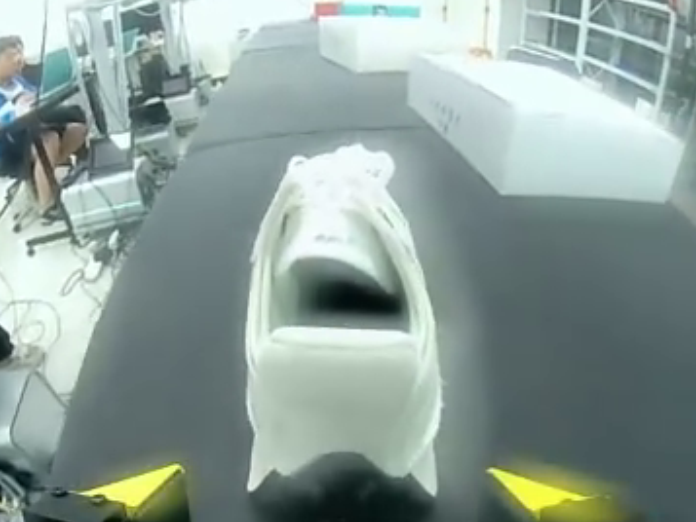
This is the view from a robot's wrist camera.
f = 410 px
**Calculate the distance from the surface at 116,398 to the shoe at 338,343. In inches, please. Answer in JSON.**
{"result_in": 7.3}

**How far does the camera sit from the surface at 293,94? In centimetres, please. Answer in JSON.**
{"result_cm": 80.3}

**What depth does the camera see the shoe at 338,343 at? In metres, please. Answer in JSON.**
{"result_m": 0.127}

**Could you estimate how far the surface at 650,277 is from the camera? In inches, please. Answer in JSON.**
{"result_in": 12.6}

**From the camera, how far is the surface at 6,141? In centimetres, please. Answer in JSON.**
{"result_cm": 158.7}

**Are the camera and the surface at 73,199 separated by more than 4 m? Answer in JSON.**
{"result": false}

